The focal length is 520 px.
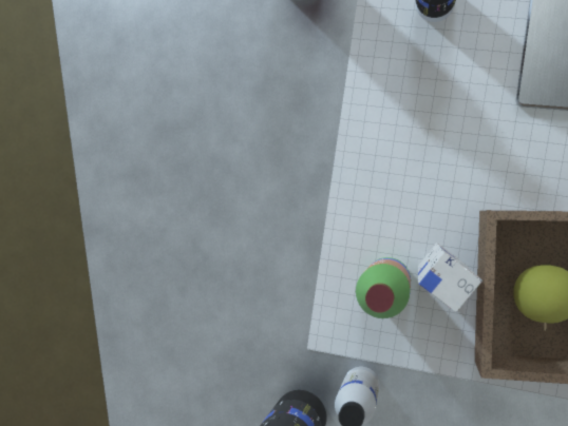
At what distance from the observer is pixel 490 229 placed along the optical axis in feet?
1.940

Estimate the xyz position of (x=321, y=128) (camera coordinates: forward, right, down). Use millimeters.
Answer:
(721, 53, -116)

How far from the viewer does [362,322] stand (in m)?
0.703

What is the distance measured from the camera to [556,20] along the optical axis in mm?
633

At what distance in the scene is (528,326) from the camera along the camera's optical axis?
0.645 m

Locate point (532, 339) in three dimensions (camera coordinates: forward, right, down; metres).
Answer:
(0.644, 0.323, 0.164)

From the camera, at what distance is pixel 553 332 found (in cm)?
63.7

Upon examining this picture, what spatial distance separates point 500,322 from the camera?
654 mm

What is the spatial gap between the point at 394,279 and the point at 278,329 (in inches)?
9.15

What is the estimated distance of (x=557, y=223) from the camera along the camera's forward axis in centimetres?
63.8

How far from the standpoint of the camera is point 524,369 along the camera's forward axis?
0.588 metres
